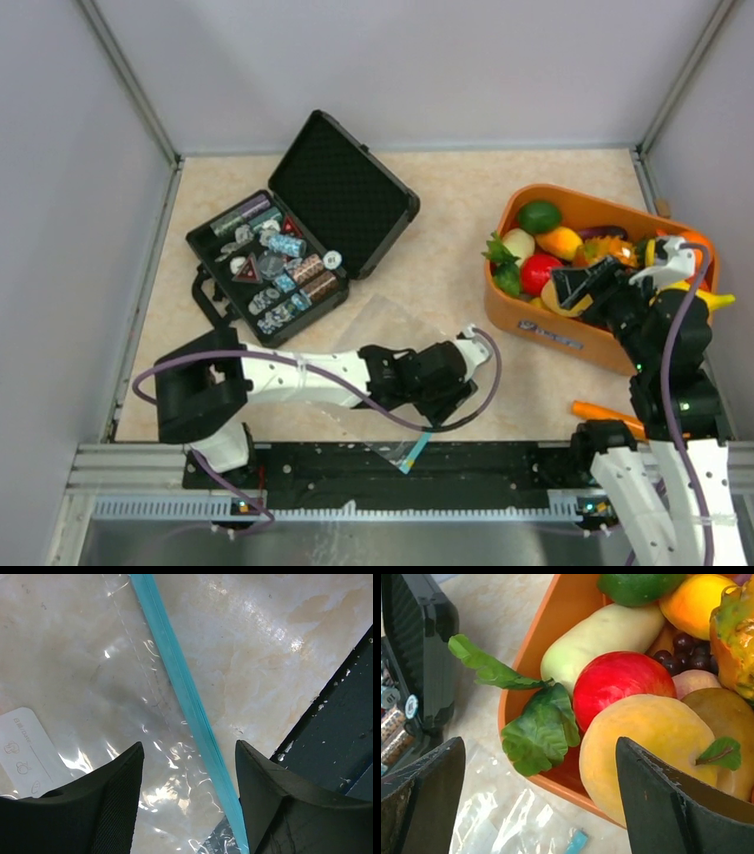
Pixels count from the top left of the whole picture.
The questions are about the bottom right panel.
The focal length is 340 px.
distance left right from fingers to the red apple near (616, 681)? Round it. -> 5 cm to the right or so.
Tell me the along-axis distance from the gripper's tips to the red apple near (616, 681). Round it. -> 8 cm ahead.
